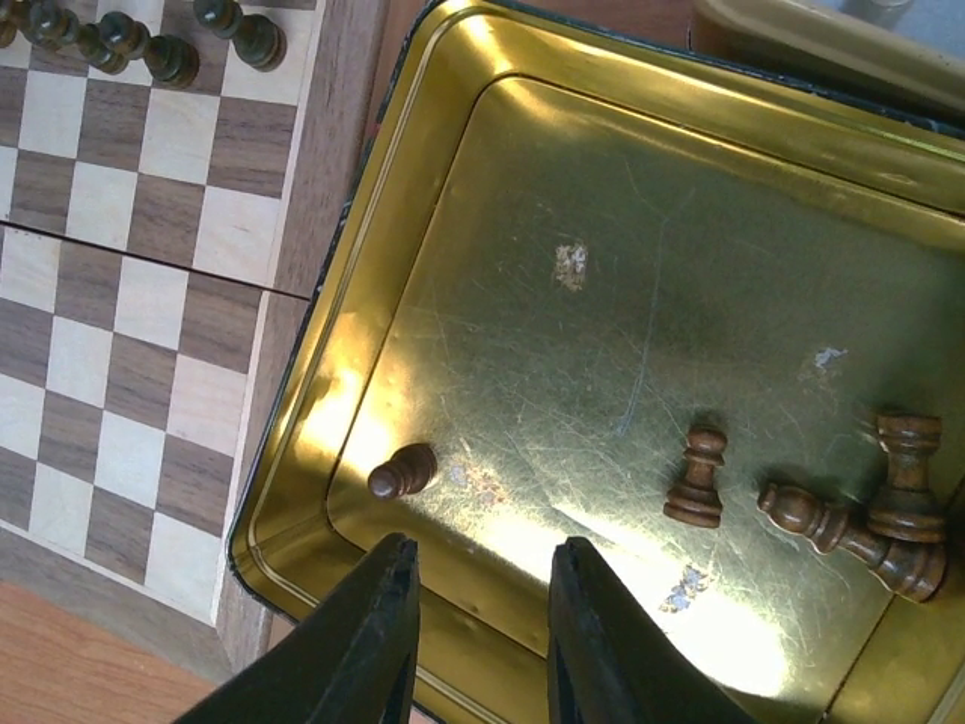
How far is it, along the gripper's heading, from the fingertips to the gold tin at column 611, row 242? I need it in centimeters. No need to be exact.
11 centimeters or so.
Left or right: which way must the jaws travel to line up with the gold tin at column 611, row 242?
Pretty sure it's right.
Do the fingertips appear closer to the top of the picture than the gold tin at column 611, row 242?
No.
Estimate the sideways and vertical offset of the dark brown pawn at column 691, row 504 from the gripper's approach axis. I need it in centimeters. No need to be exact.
The in-plane displacement from the gripper axis to the dark brown pawn at column 691, row 504 amounts to 6 centimeters right and 4 centimeters down.
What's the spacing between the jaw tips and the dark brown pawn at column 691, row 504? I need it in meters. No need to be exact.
About 0.09 meters from the dark brown pawn at column 691, row 504.
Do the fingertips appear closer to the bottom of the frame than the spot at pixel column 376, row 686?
No.
